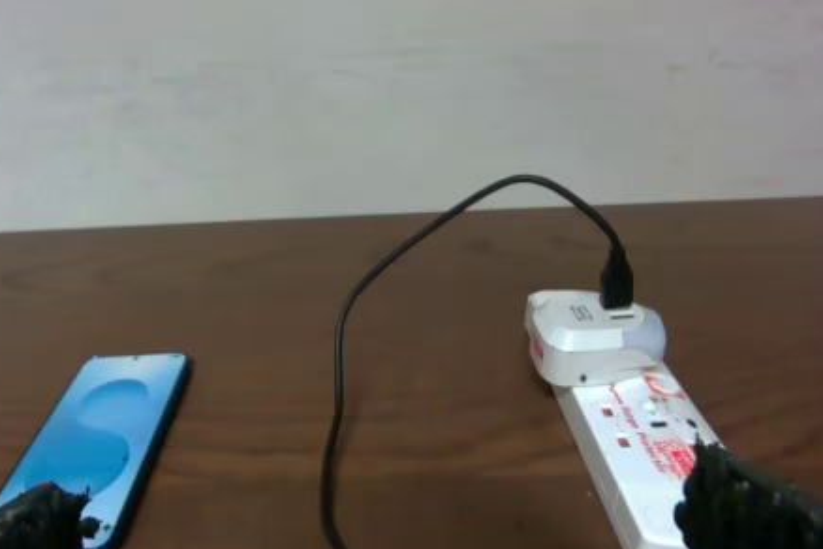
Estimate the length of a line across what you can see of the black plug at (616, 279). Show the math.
True size: about 3.7 cm
Edge pixels: (616, 245), (616, 307)
Size in the image = 307 - 245 = 62 px
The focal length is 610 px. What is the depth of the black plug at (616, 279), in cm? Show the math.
Distance = focal length * true size / size in the image = 610 * 3.7 / 62 = 36.4 cm
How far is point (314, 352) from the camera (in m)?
0.42
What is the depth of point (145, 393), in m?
0.37
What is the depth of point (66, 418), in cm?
35.4
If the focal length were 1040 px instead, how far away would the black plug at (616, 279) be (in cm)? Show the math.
Distance = focal length * true size / size in the image = 1040 * 3.7 / 62 = 62.1 cm
